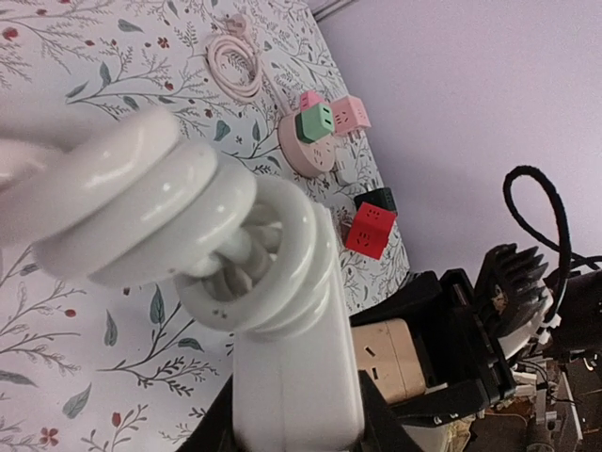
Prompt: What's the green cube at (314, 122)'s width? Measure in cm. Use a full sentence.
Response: A gripper closing on the green cube at (314, 122) needs an opening of about 5.3 cm.

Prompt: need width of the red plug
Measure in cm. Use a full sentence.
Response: Measured across, the red plug comes to 5.7 cm.

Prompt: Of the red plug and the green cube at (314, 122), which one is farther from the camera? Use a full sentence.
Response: Between the green cube at (314, 122) and the red plug, the greater distance from the camera belongs to the red plug.

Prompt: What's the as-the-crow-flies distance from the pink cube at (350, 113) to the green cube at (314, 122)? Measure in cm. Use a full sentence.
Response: The actual distance between the pink cube at (350, 113) and the green cube at (314, 122) is close to 17.0 cm.

